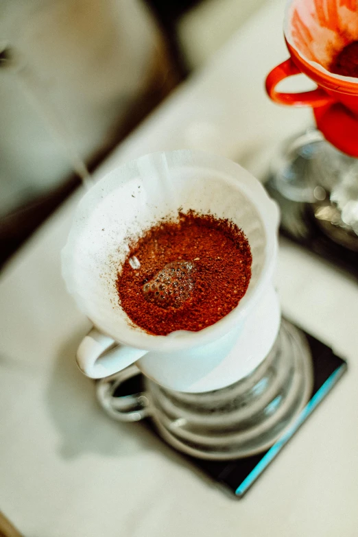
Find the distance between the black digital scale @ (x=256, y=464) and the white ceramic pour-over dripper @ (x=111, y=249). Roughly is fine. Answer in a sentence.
Taking depth into account, the black digital scale @ (x=256, y=464) and the white ceramic pour-over dripper @ (x=111, y=249) are 161 millimetres apart.
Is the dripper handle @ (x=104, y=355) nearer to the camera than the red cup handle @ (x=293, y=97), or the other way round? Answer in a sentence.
Between the red cup handle @ (x=293, y=97) and the dripper handle @ (x=104, y=355), the one more in the foreground is the dripper handle.
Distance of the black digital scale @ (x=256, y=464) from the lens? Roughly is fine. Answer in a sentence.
The black digital scale @ (x=256, y=464) sits 435 millimetres from the camera.
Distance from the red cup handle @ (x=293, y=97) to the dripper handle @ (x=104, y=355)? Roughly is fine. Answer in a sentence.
A string stretched from the dripper handle @ (x=104, y=355) to the red cup handle @ (x=293, y=97) would measure 197 millimetres.
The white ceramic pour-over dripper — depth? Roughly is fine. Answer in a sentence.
Seen from the camera, the white ceramic pour-over dripper lies at a depth of 391 millimetres.
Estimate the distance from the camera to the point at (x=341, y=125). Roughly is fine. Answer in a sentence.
The photo places the point at (x=341, y=125) at a depth of 450 millimetres.
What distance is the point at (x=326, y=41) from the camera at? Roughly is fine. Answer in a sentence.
From the lens, the point at (x=326, y=41) is about 444 millimetres away.
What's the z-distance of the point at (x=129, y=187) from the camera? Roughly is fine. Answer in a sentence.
The distance between the lens and the point at (x=129, y=187) is 394 millimetres.
